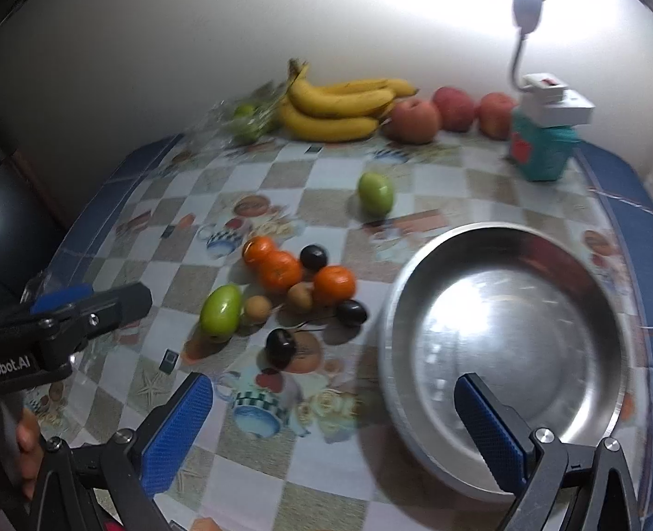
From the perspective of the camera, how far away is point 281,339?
0.728 ft

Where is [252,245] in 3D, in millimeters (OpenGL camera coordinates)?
(-72, 20, -272)

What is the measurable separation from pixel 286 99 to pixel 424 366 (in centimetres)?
43.6

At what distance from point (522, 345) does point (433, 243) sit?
0.396 feet

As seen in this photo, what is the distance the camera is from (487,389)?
8.3 cm

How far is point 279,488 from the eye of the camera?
16.7cm

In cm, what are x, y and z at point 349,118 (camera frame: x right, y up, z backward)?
(3.3, 22.0, -38.4)

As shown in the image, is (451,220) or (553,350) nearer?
(553,350)

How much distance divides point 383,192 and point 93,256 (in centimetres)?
50.1

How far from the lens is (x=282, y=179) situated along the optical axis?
373mm

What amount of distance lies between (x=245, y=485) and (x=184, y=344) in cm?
15.1

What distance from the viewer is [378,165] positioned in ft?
1.163

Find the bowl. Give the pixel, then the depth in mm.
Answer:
[510,346], 198 mm

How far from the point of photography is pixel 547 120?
22.5cm

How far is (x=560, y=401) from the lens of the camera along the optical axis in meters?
0.157

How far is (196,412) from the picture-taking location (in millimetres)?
88
